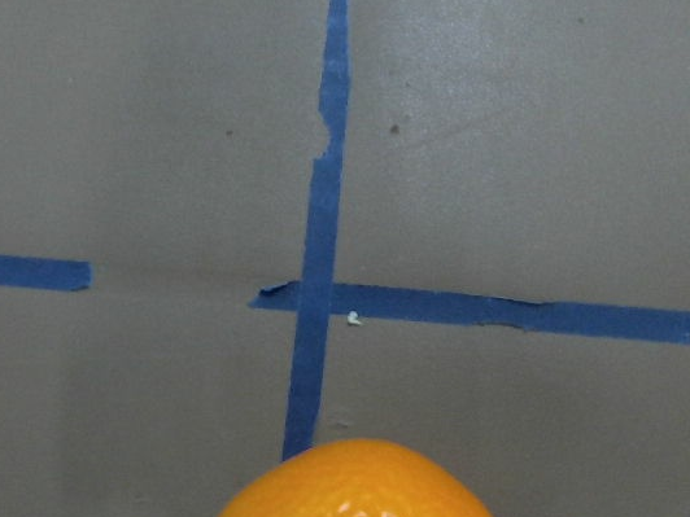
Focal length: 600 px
the spot at pixel (135, 18) or the orange at (359, 503) farther away = the spot at pixel (135, 18)
the spot at pixel (333, 26) camera distance = 20.2 cm
Euclidean distance the orange at (359, 503) to the spot at pixel (241, 277) = 8.1 cm
spatial distance the spot at pixel (333, 26) to the spot at pixel (135, 18) = 6.9 cm
the spot at pixel (527, 1) depth estimate = 20.3 cm
point-to-point distance the spot at pixel (319, 415)–the spot at pixel (75, 231) = 9.7 cm
